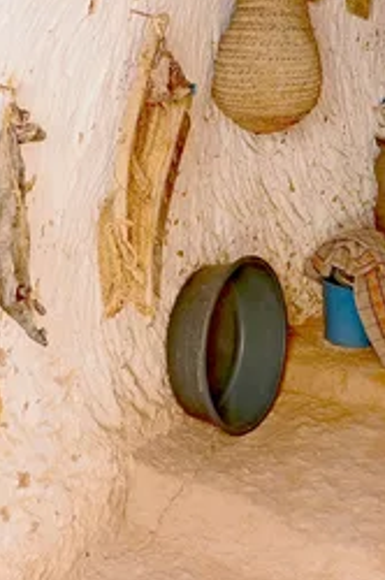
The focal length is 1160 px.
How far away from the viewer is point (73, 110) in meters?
3.06

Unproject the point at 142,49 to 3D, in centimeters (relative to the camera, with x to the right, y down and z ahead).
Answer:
(-14, -67, 325)

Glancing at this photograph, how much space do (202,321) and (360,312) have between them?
65 centimetres

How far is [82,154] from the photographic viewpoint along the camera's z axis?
10.3ft

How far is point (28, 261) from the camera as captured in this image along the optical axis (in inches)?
118

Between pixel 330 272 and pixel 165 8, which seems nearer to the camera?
pixel 165 8

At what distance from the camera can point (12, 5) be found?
8.69 feet

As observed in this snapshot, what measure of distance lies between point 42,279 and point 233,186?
0.99 metres

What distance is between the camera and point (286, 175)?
407 cm

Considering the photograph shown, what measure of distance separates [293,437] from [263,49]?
1.20 m

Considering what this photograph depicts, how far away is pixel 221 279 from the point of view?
3.56m

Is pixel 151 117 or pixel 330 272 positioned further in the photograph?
pixel 330 272

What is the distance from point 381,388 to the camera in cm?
372

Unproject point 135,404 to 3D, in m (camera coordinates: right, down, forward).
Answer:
(-0.17, 0.34, 3.49)

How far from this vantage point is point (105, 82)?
10.3ft

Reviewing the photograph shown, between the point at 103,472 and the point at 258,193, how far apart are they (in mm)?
1186

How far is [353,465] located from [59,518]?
0.88m

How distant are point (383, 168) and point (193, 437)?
1331 millimetres

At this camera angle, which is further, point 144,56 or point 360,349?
point 360,349

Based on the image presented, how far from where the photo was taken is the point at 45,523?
10.1 ft

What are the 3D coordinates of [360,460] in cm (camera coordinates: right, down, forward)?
(50, 50, 343)
